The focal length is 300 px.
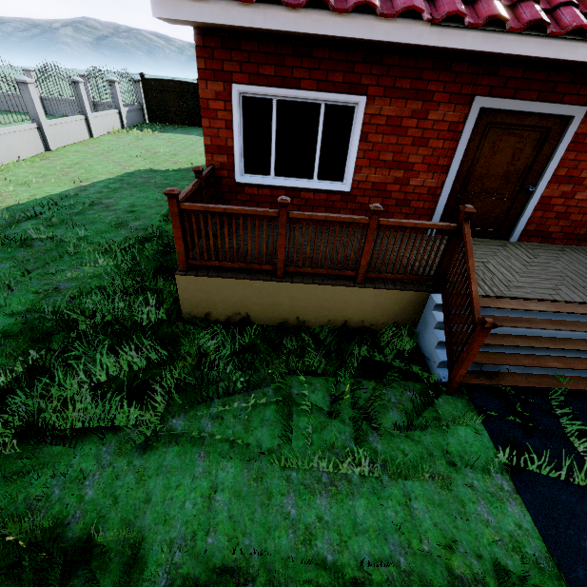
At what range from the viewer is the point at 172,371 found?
375cm

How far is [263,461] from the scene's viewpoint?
292cm

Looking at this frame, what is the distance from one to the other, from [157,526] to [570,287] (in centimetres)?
601

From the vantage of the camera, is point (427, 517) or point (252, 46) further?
point (252, 46)

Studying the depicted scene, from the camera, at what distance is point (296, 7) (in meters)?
3.57

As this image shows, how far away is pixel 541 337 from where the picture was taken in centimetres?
407

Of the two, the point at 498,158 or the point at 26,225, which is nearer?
the point at 498,158

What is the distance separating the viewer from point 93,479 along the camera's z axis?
2.77m

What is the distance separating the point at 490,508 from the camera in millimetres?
2713

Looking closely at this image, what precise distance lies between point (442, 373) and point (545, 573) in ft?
6.22

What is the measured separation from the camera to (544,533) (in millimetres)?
2575

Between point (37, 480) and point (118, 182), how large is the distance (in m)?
9.02

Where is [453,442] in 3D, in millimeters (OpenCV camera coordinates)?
(1701, 1588, 3194)

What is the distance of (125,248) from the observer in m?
6.15

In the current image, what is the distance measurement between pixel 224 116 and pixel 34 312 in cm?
404

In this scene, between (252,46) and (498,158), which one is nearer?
(252,46)

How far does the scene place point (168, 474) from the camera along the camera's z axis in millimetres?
2793

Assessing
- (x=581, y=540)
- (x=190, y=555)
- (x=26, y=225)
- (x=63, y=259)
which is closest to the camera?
(x=190, y=555)

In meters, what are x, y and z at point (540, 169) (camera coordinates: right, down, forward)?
(4.23, -2.11, 5.15)

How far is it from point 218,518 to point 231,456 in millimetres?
514

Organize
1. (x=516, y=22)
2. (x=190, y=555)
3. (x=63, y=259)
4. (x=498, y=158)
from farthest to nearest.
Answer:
(x=63, y=259)
(x=498, y=158)
(x=516, y=22)
(x=190, y=555)

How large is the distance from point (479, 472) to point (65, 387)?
455cm

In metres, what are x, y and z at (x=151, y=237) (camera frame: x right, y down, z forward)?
(-3.06, -1.21, 6.64)
